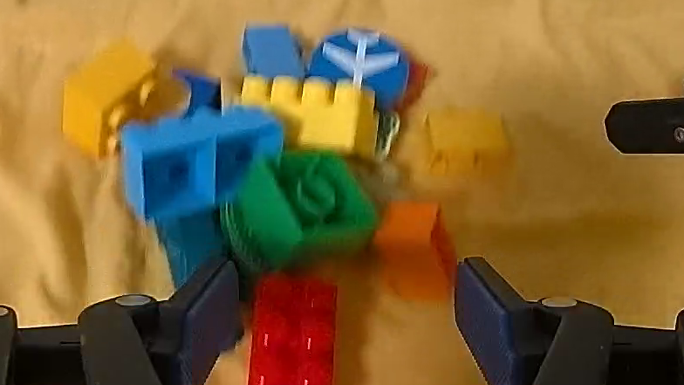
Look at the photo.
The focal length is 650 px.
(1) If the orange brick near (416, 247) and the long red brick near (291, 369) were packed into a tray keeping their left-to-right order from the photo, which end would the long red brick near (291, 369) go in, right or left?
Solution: Left
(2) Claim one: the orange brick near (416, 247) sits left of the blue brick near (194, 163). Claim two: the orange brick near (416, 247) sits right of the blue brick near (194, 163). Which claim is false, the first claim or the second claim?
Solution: The first claim
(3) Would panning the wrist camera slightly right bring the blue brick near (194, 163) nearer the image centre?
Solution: No
